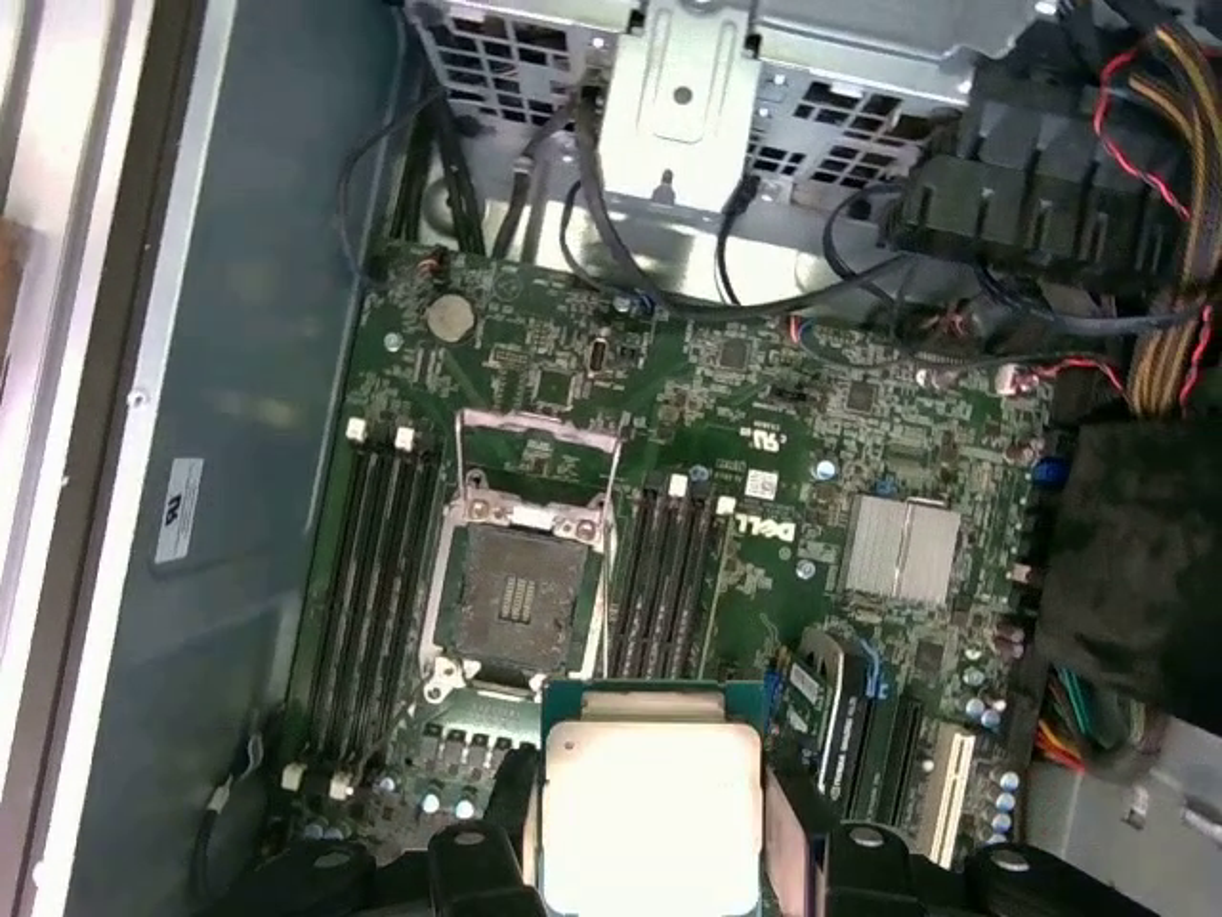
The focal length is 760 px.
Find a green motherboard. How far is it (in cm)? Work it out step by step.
Pixel: (583, 486)
Edges: (318, 537), (1017, 656)
Apparent size = √((1017 − 318)² + (656 − 537)²) = 709 px
Physical size ≈ 31.0 cm
Depth = focal length × physical size ÷ apparent size = 760 × 31.0 ÷ 709 = 33.2 cm
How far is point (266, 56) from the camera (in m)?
0.211
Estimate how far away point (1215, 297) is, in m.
0.256
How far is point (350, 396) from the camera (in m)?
0.331
